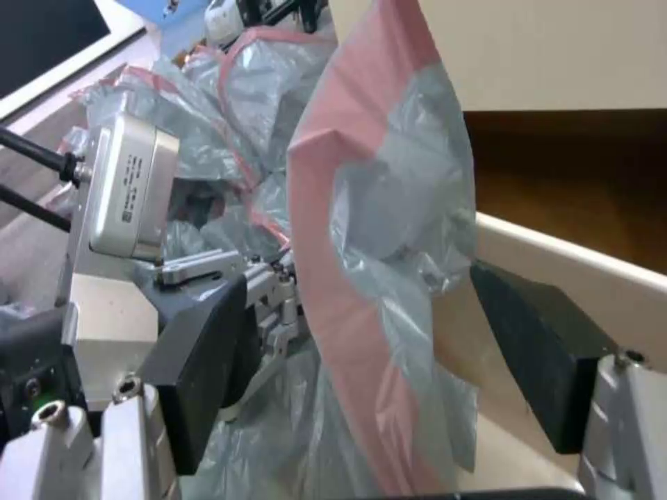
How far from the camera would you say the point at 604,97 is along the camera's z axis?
324 mm

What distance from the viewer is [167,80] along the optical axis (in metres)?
0.671

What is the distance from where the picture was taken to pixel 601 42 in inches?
11.91

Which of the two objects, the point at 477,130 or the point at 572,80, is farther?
the point at 477,130

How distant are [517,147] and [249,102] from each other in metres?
0.517

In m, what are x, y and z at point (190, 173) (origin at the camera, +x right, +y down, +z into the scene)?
(-0.265, -0.114, 0.629)

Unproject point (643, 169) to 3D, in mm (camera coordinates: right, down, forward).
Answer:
(490, -102, 533)

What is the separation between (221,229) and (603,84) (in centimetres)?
52.1

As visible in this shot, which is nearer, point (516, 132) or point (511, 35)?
point (511, 35)

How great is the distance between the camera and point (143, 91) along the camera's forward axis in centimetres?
65.0

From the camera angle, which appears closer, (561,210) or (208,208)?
(561,210)

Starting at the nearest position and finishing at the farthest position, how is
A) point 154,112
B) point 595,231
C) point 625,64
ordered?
point 625,64, point 595,231, point 154,112

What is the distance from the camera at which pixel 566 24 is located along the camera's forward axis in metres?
0.309

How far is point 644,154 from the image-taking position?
21.64 inches

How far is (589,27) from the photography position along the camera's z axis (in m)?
0.302

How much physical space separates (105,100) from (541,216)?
2.612ft

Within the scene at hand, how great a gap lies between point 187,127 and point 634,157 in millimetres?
785

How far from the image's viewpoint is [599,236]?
49.4cm

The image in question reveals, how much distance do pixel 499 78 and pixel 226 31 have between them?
214.2cm

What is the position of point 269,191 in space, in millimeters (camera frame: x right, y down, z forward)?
(-113, -85, 606)

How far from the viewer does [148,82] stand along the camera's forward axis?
0.655 m

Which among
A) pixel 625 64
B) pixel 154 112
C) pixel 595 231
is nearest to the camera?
pixel 625 64

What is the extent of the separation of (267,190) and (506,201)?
0.423 meters
